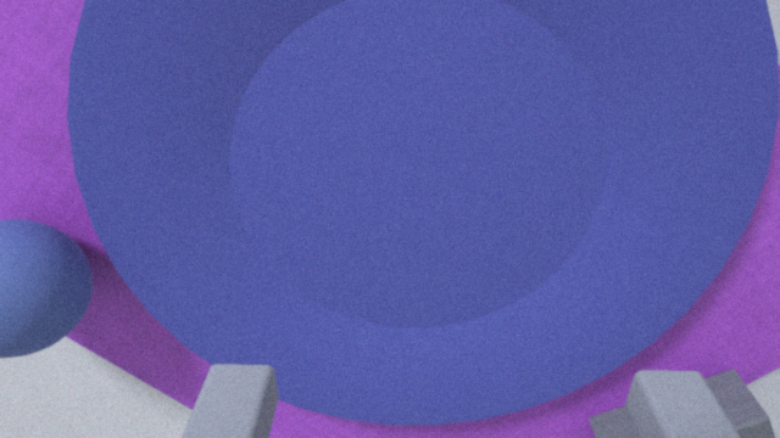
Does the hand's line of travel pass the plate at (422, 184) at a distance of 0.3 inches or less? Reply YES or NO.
NO
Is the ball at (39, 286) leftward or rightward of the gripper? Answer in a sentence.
Pretty sure it's left.
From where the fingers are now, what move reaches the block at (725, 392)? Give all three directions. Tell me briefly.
6.1 inches right, 5.2 inches down and 4.6 inches forward, gripper frame.
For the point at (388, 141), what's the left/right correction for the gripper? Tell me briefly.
Just about 0.6 inches left.
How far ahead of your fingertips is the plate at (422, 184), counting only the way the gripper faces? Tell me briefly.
Still 4.9 inches.
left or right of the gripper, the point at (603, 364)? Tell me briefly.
Right, that's it.
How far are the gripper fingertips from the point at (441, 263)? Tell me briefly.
About 5.4 inches straight-line.
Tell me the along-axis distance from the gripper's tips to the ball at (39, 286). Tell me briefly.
3.3 inches or so.
